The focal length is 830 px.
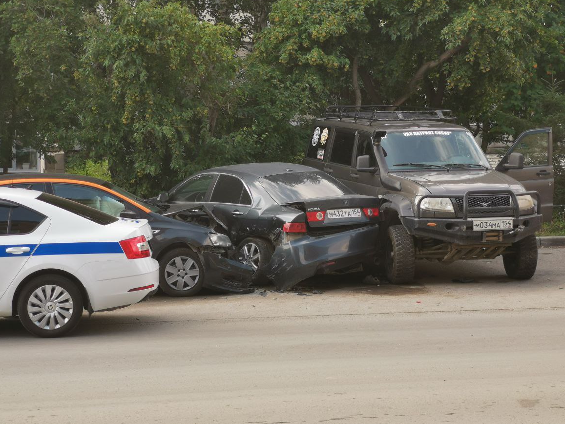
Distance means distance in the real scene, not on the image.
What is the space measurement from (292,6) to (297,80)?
1.56m

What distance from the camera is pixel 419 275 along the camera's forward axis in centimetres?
1201

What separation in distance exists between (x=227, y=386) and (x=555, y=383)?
8.19 ft

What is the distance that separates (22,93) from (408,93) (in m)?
9.00

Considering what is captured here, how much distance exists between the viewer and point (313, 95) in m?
17.6

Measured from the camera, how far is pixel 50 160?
22127 millimetres

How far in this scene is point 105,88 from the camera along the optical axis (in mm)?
15207

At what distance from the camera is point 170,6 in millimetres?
14676

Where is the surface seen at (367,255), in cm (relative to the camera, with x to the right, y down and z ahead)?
(109, 56, 1060)

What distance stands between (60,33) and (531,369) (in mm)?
12052

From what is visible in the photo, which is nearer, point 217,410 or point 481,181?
point 217,410

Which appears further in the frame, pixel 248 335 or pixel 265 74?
pixel 265 74

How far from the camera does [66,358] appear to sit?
7.23 meters

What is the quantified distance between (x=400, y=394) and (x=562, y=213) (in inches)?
462

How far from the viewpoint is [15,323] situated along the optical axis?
893 centimetres

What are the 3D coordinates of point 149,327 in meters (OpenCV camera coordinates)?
(-1.38, 1.20, 8.62)

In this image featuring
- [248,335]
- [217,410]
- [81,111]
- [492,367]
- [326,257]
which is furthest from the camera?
[81,111]

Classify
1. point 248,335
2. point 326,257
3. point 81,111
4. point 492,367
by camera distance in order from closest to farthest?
1. point 492,367
2. point 248,335
3. point 326,257
4. point 81,111

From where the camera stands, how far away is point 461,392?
6.05 m

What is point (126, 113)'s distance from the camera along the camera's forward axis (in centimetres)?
1472

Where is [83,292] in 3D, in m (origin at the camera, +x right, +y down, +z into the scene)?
(-1.92, 0.78, 8.04)

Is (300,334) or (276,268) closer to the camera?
(300,334)

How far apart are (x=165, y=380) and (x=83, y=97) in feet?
35.5
